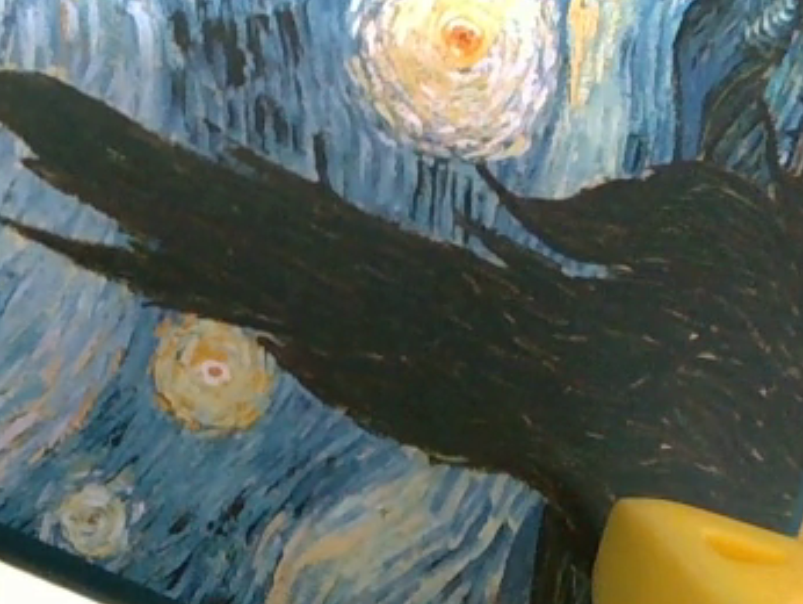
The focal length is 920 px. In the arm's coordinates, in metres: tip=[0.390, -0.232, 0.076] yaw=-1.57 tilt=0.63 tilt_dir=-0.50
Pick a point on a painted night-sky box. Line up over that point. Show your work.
Painted night-sky box: at (251, 131)
Where the gripper would land: (294, 548)
Offset right in the image ≈ -0.009 m
Offset up in the image ≈ 0.040 m
Image right, in the arm's axes = (cos(yaw), sin(yaw)) = (cos(-1.57), sin(-1.57)) = (0.001, -1.000)
Image up, in the arm's axes = (-sin(yaw), cos(yaw)) = (1.000, 0.001)
Move = offset right × image right + offset up × image up = -0.009 × (0.001, -1.000) + 0.040 × (1.000, 0.001) = (0.040, 0.009) m
New position = tip + move = (0.390, -0.232) + (0.040, 0.009) = (0.430, -0.223) m
Length of the move = √(0.040² + 0.009²) = 0.041 m
Lined up to begin with (within 0.02 m)? 0.041 ≥ 0.02, so no
